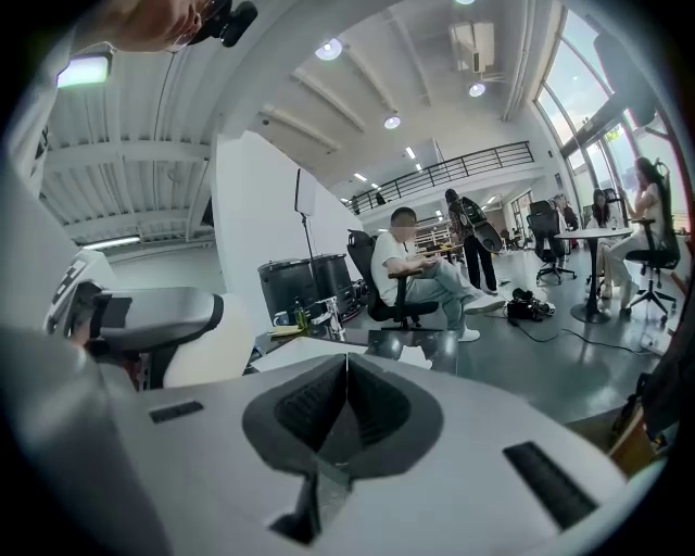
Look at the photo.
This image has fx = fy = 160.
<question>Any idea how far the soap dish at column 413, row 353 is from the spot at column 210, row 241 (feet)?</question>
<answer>15.9</answer>
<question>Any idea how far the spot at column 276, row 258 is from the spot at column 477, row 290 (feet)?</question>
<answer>6.6</answer>
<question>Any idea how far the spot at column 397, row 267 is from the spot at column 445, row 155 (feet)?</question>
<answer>21.2</answer>
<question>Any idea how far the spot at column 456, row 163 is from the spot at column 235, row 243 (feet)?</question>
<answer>22.5</answer>
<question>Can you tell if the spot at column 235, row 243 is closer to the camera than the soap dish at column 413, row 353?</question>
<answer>No</answer>
